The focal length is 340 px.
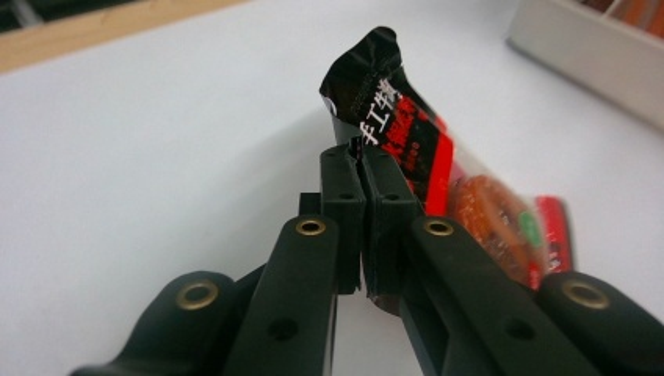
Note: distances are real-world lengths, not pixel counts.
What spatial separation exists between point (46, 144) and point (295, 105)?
0.135m

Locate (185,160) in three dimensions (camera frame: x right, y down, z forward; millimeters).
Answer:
(-77, -14, 180)

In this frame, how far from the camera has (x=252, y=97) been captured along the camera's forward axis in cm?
21.5

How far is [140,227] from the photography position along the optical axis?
0.155 meters

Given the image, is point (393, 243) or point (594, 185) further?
point (594, 185)

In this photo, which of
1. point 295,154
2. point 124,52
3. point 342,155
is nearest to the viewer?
point 342,155

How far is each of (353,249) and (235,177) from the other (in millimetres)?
111

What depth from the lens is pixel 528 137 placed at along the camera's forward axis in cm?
23.1

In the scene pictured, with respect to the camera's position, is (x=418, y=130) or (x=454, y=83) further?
(x=454, y=83)

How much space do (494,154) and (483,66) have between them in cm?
9.8

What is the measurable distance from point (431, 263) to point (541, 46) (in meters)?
0.290

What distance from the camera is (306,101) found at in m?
0.220

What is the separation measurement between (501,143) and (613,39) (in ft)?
0.375

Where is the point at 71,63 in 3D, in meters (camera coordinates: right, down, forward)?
(-0.162, -0.077, 0.210)

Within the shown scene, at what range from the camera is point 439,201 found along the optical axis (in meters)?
0.130

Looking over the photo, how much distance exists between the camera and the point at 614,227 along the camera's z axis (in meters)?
0.195

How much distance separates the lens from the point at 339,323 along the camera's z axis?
0.467ft

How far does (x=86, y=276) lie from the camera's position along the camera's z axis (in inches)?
5.48

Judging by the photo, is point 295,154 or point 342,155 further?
point 295,154

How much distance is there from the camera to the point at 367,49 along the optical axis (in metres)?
0.126

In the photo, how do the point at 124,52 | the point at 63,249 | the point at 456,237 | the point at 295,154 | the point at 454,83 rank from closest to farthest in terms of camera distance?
the point at 456,237, the point at 63,249, the point at 295,154, the point at 124,52, the point at 454,83

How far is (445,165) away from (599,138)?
18.3 cm

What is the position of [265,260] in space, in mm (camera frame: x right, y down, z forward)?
(-29, 33, 154)
